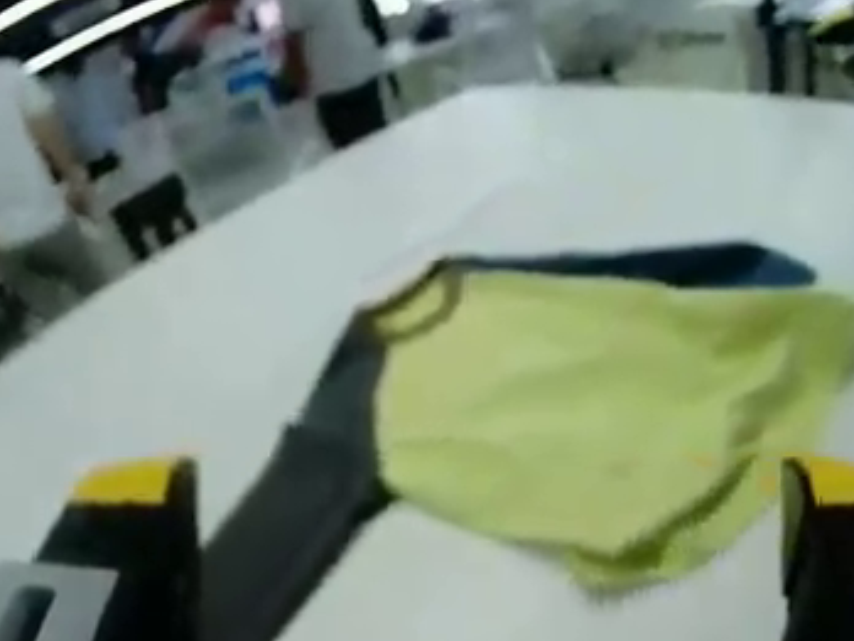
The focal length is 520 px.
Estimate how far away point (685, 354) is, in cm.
38.5
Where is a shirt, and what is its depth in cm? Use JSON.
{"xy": [322, 8], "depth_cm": 191.4}
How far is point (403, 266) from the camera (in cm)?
64.2
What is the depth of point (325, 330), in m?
0.560
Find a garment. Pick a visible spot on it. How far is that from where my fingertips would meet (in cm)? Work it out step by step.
Where the fingertips would meet: pixel (476, 450), depth ~ 12.4 cm
Garment: pixel (349, 114), depth ~ 217.0 cm
Forward = object depth - fingertip depth = 217.0 - 12.4 = 204.6 cm
Right of the fingertips ~ -59.1 cm
Down from the fingertips ~ -63.4 cm
Distance = sqrt(forward**2 + right**2 + down**2) = sqrt(204.6**2 + (-59.1)**2 + (-63.4)**2) = 222.2 cm
